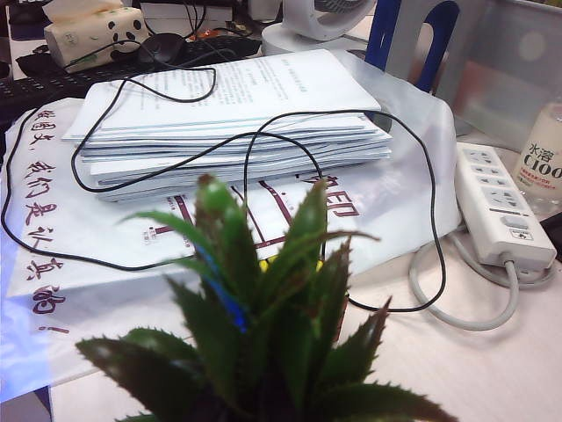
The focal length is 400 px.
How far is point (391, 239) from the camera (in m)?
0.367
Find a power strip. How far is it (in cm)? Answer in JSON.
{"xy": [500, 207], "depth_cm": 39.0}
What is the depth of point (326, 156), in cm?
41.6
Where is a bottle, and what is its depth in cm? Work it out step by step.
Location: (544, 168)
Edges: (537, 117), (537, 213)
Size in pixels = 213 - 117 = 96 px
True size ≈ 10.7 cm
Depth = focal length * true size / size in pixels = 400 * 10.7 / 96 = 44.6 cm
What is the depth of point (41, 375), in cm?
27.7
